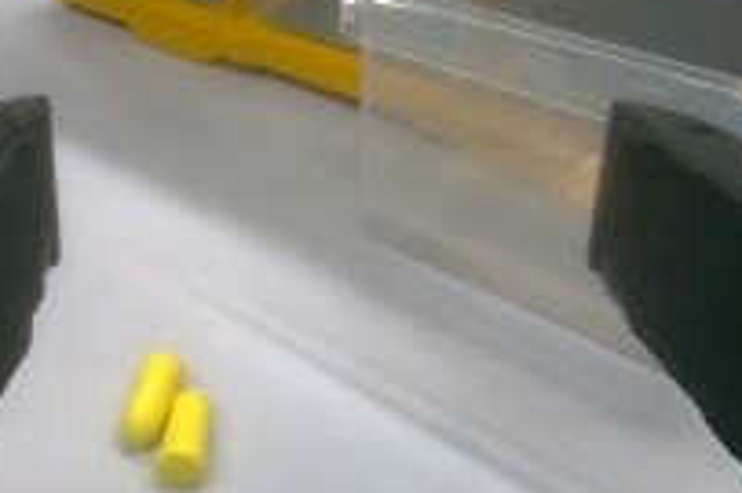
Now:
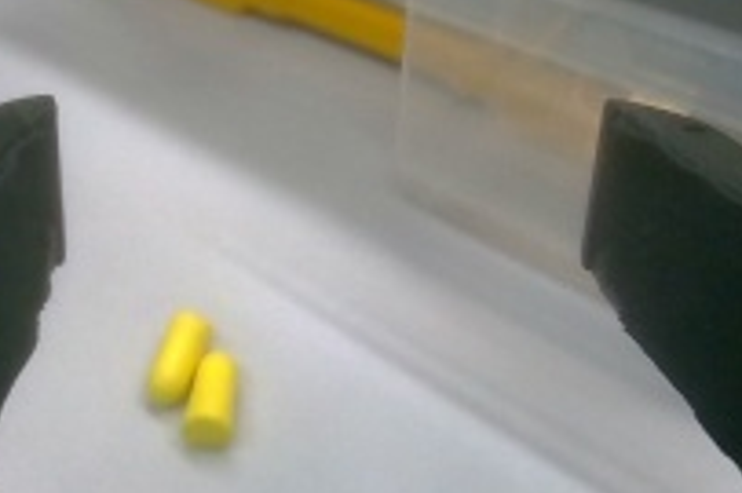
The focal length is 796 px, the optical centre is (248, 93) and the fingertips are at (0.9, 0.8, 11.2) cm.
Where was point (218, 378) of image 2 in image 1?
[192, 415]
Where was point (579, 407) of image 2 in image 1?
[550, 431]
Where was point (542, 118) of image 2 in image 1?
[505, 150]
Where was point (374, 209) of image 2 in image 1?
[344, 247]
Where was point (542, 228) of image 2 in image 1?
[509, 257]
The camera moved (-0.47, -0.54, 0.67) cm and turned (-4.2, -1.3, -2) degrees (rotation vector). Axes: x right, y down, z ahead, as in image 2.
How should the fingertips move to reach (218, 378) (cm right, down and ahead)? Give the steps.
Same point in image 1: (192, 415)
Lens distortion: small
With the camera's turn undone = (192, 415) rotated by (4.2, 1.3, 2) degrees = (201, 347)
Shift in y = 347 - 378 = -31 px
Pixels from centre = 347 - 93 = 254 px
Depth = (focal length · move down - pixels from centre · move ahead) / shift = (796 · (-0.54) - 254 · 0.67) / (-31) = (-429.84 - 170.18) / (-31) = -600.02 / (-31) = 19.4 cm
Right of the camera = (x - centre x) · depth / focal length = (218 - 248) · 19.4 / 796 = -0.7 cm
Down from the camera = (y - centre y) · depth / focal length = (378 - 93) · 19.4 / 796 = 6.9 cm
From the fingertips = (right, down, depth) - fingertips = (-0.7, 6.9, 19.4) - (0.9, 0.8, 11.2) = (-1.6, 6.1, 8.2) cm
Would the fingertips close on that exact spot? no
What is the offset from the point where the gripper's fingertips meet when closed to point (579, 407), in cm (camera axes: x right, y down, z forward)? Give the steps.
Same point in image 1: (550, 431)
Lens distortion: small
With the camera's turn undone = (550, 431) rotated by (4.2, 1.3, 2) degrees = (551, 377)
Shift in y = 377 - 407 = -30 px
Pixels from centre = 377 - 93 = 284 px
Depth = (focal length · move down - pixels from centre · move ahead) / shift = (796 · (-0.54) - 284 · 0.67) / (-30) = (-429.84 - 190.28) / (-30) = -620.12 / (-30) = 20.7 cm
Right of the camera = (x - centre x) · depth / focal length = (579 - 248) · 20.7 / 796 = 8.6 cm
Down from the camera = (y - centre y) · depth / focal length = (407 - 93) · 20.7 / 796 = 8.2 cm
From the fingertips = (right, down, depth) - fingertips = (8.6, 8.2, 20.7) - (0.9, 0.8, 11.2) = (7.7, 7.4, 9.5) cm
Would the fingertips close on that exact spot? no
